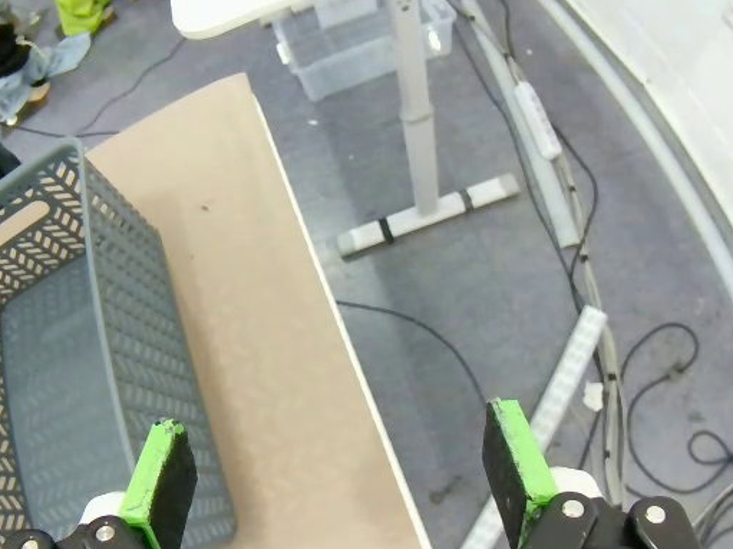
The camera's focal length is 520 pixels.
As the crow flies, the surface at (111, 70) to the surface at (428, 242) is one hundred fifty centimetres.
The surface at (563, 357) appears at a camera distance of one hundred twenty centimetres.
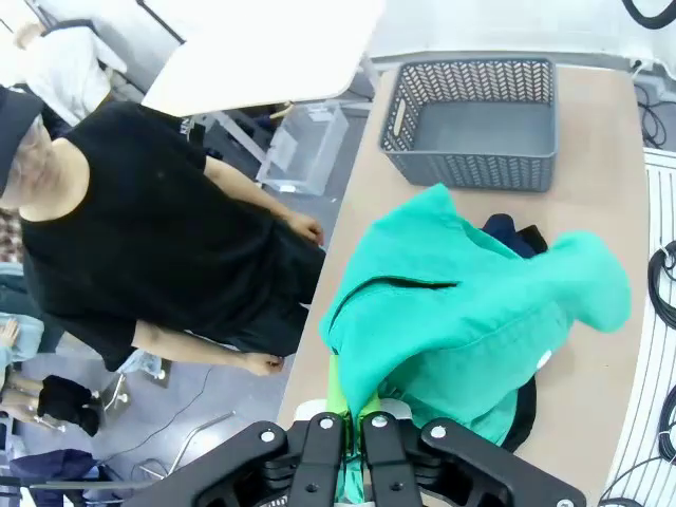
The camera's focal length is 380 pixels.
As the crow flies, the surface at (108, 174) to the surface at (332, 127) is one hundred fifty-eight centimetres.
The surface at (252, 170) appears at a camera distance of two hundred thirty-two centimetres.
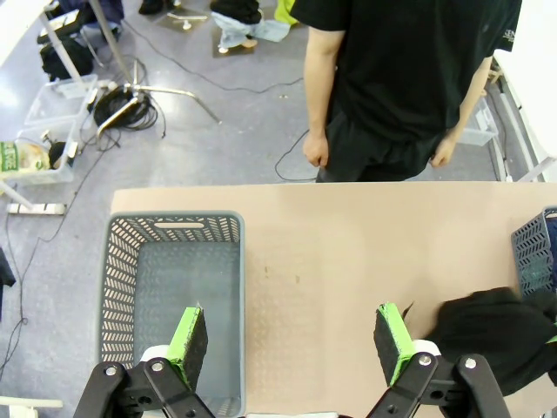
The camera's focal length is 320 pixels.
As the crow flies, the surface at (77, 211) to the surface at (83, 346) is seventy-two centimetres.
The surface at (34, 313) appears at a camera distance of one hundred twenty-six centimetres.
